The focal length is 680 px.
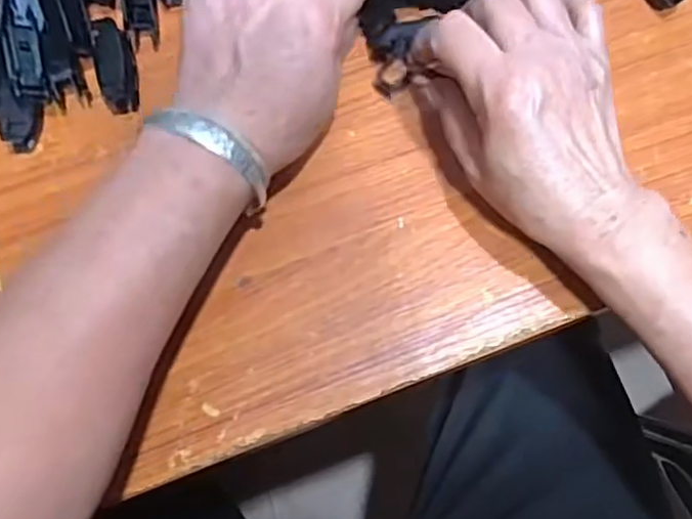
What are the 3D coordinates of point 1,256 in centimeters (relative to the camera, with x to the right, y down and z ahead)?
(-18.2, 0.1, 39.9)

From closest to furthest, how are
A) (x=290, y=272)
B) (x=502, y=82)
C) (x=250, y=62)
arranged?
(x=502, y=82), (x=250, y=62), (x=290, y=272)

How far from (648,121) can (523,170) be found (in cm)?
12.9

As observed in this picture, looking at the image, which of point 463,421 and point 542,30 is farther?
point 463,421

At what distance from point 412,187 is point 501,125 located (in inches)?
3.59

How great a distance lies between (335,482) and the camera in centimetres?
90.7

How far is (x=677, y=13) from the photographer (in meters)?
0.406

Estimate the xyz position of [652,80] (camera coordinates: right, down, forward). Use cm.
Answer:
(18.2, -10.7, 39.6)

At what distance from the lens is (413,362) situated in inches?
14.30

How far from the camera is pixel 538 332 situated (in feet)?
1.195

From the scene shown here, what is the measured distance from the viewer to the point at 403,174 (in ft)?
1.288

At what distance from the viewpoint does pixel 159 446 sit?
1.186ft

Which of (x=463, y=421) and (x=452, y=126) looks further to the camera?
(x=463, y=421)

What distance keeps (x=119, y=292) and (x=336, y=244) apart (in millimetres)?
124

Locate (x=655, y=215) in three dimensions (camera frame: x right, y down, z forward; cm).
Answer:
(14.7, -2.1, 31.0)

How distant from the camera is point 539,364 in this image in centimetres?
46.2

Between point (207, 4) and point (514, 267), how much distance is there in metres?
0.205

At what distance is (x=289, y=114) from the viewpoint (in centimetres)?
35.6

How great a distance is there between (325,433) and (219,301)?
57.6 centimetres

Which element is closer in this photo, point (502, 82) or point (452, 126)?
point (502, 82)

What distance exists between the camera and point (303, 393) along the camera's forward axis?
1.193 feet

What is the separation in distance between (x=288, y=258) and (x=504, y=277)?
0.120m

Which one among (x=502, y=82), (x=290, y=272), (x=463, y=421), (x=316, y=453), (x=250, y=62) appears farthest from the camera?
(x=316, y=453)
